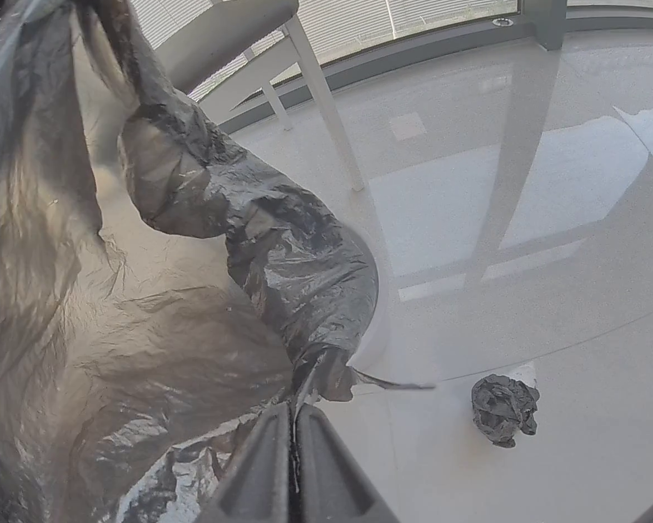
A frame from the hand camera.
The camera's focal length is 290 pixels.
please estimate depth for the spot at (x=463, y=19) approximately 74.5 cm
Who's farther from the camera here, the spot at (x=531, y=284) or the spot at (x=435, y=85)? the spot at (x=435, y=85)
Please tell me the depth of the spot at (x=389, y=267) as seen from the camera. approximately 58.0 cm
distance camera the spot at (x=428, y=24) approximately 76.4 cm
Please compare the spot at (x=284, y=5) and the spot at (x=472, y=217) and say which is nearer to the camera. the spot at (x=284, y=5)
